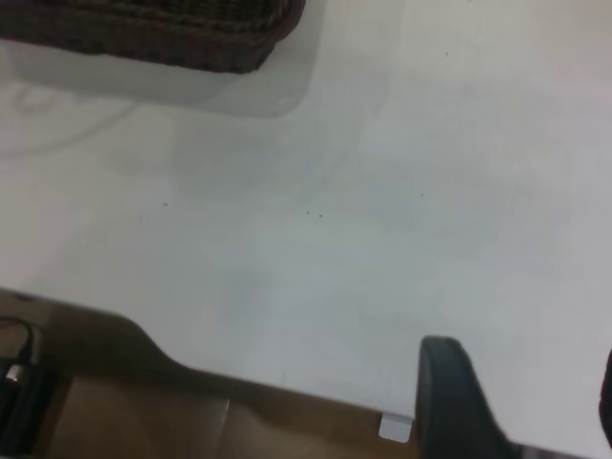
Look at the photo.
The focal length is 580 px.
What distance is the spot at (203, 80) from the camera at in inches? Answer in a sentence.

I'd estimate 18.6 inches.

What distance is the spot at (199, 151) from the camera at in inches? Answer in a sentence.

I'd estimate 17.9 inches.

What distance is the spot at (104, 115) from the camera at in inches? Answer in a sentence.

I'd estimate 18.2 inches.

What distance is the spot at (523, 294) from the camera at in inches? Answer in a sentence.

I'd estimate 16.5 inches.

